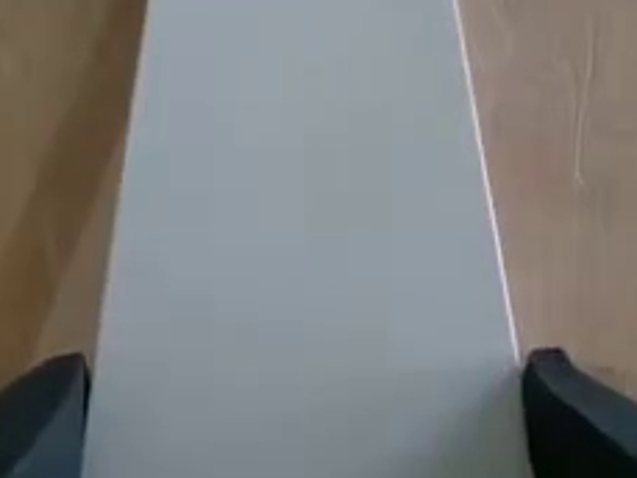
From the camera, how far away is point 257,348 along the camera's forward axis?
10.1cm

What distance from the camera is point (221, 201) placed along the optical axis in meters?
0.113

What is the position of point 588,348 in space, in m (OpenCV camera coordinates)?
(0.042, 0.017, 0.147)

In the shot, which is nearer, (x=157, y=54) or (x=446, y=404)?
(x=446, y=404)

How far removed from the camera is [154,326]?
0.331 ft

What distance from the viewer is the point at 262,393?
0.321 feet

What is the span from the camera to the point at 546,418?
9.5 cm

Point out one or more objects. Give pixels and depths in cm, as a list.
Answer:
- flat white strip [296,106]: 12.5 cm

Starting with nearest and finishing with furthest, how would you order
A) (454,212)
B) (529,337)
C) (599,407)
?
(599,407)
(454,212)
(529,337)

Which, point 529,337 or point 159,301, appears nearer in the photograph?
point 159,301

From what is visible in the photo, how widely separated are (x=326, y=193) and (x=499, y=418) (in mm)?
34

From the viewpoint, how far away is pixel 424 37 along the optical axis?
137mm

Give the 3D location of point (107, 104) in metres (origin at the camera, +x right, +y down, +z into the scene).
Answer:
(-0.040, -0.026, 0.168)

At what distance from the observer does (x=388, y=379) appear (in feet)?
0.329

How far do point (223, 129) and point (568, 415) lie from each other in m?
0.057

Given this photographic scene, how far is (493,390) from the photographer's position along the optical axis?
101mm
